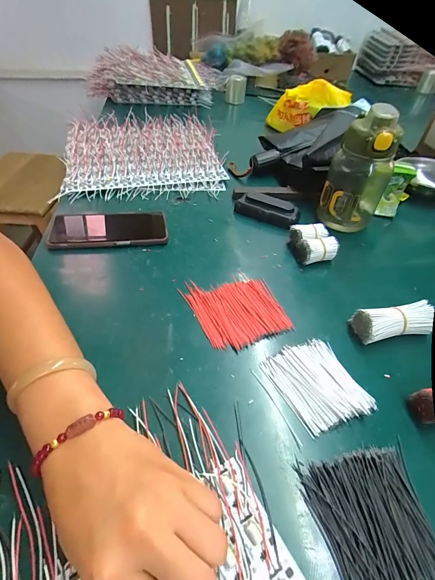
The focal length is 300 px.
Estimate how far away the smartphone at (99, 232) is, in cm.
45.0
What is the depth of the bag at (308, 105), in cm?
70.9
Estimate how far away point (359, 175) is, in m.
0.42
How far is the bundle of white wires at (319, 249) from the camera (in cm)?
43.5
